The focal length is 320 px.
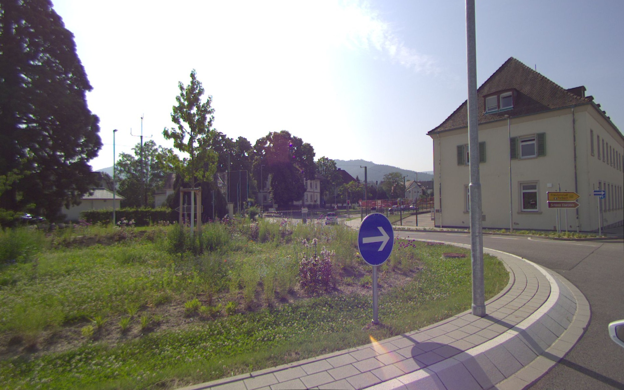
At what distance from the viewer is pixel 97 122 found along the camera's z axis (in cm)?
3193

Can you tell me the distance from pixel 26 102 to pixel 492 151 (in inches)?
1534

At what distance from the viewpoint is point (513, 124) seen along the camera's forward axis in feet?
83.5

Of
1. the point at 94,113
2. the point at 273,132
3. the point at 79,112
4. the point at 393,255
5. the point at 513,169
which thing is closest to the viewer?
the point at 393,255

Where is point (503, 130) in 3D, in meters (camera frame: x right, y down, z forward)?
(15.36, -5.21, 26.02)

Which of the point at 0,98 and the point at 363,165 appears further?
the point at 363,165

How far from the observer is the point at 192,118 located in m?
10.7

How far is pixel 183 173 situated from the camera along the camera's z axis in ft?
37.5

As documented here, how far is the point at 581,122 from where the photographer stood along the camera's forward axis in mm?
22361

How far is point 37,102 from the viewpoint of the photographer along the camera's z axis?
28.2 meters

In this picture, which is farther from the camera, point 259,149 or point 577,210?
point 259,149

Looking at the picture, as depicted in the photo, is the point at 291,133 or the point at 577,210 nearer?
the point at 577,210

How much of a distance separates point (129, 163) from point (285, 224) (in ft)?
252

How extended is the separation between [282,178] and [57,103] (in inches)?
1881

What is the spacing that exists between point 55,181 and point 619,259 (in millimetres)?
41434

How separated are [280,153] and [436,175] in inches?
1766

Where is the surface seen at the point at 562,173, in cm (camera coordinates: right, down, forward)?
(1794, -165, 2313)

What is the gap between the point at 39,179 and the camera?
3264 centimetres

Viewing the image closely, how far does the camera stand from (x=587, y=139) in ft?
78.8

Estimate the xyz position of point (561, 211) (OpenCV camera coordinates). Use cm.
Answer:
(1789, 97, 2318)

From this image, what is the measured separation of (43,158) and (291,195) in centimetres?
4796

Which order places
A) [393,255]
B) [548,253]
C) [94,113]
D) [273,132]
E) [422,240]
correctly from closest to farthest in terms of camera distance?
[393,255] → [548,253] → [422,240] → [94,113] → [273,132]

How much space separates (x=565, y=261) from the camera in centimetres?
809
